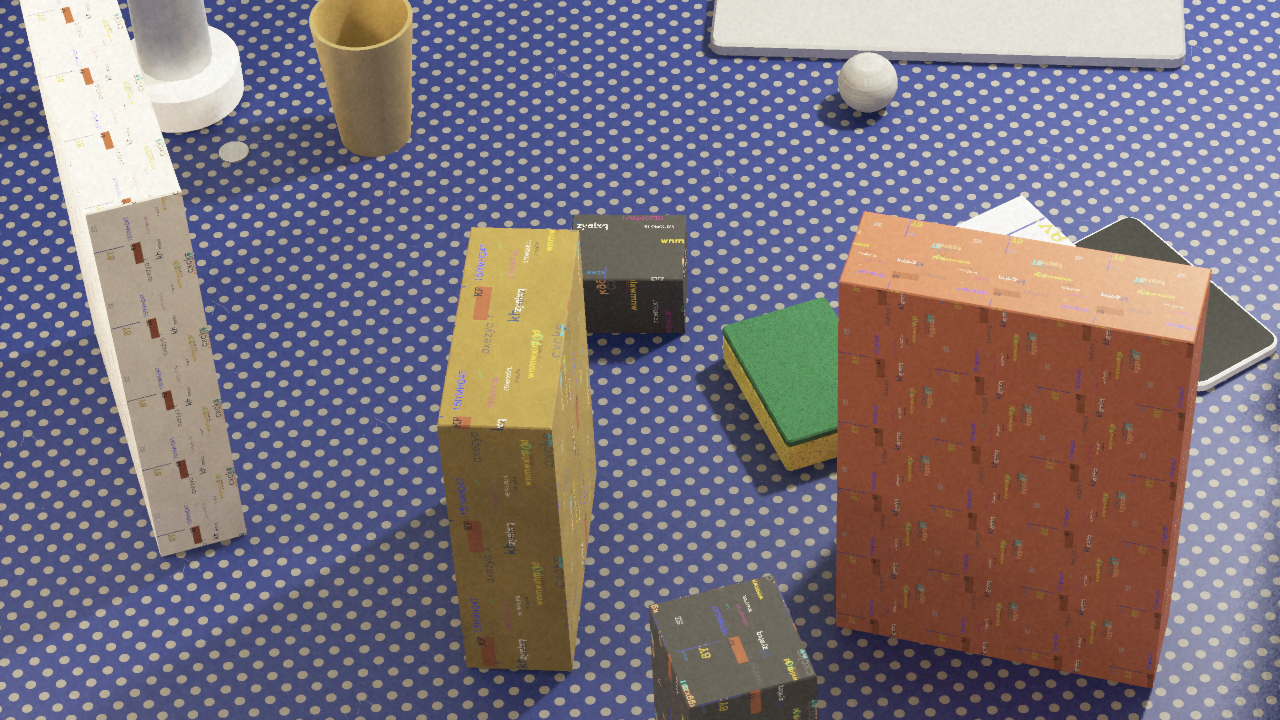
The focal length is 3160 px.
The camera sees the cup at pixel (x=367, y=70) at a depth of 2.12 metres.
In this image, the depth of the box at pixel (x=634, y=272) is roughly 2.03 metres.
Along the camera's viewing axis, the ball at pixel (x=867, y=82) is 2.17 metres out.
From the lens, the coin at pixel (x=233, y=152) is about 2.19 metres away.
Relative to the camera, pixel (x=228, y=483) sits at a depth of 1.91 metres.
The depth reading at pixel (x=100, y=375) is 2.05 metres.
